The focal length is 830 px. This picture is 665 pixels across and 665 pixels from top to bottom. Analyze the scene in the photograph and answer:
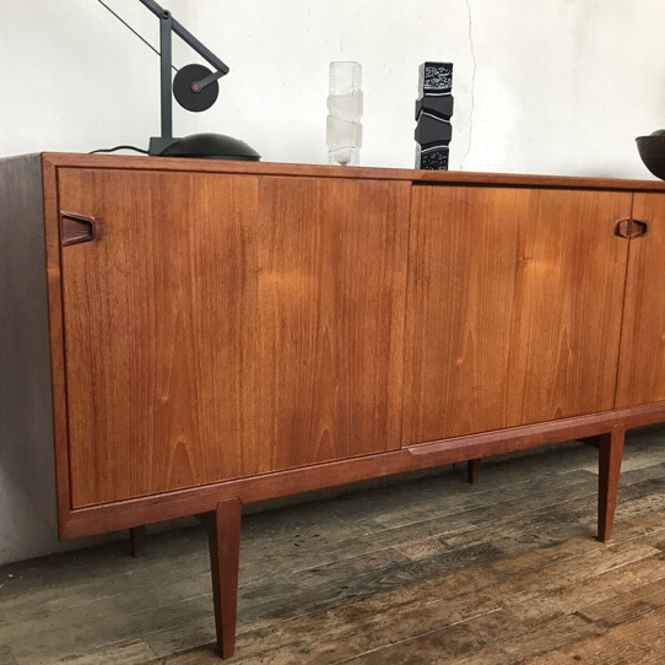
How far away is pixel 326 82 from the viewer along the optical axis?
82.5 inches

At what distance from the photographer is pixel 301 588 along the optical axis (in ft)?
5.59

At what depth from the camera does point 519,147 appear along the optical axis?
2504 millimetres

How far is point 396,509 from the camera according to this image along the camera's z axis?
7.08ft

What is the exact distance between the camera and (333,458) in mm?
1544

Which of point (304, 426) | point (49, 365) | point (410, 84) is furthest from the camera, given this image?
point (410, 84)

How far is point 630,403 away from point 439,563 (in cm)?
61

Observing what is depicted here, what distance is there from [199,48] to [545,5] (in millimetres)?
1313

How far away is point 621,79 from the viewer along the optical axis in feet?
8.77

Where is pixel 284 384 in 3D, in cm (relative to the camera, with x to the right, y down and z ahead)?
(-9, 9, 145)

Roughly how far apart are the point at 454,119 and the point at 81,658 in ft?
5.50

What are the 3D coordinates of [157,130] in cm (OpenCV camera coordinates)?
(-39, -45, 187)

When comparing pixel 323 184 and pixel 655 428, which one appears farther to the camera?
pixel 655 428

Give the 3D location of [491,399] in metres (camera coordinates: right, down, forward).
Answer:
(0.34, 0.14, 1.75)

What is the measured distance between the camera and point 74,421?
1.26 meters

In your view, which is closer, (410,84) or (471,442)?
(471,442)

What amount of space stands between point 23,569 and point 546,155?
187cm

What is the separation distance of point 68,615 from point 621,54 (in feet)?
7.51

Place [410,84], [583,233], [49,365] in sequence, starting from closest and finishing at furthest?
[49,365], [583,233], [410,84]

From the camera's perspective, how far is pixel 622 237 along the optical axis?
6.13 ft

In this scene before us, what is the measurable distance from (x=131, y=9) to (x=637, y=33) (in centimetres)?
169

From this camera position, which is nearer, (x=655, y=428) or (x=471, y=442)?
(x=471, y=442)

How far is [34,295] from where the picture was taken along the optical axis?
1.30 m
